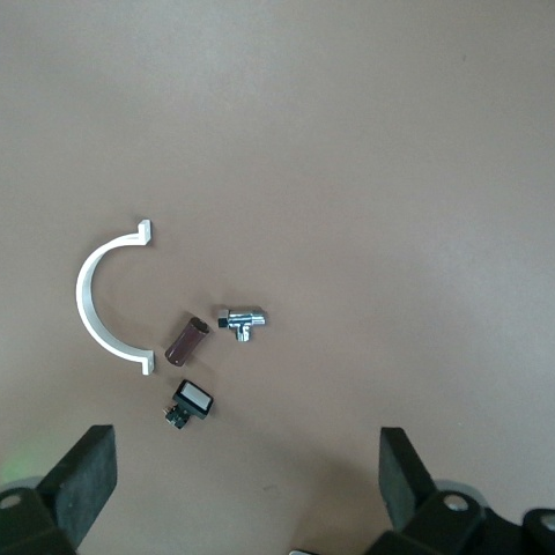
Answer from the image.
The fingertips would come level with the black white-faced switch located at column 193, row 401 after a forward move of 16.1 inches.
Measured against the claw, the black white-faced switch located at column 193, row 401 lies left.
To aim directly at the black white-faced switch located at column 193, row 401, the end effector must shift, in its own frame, down.
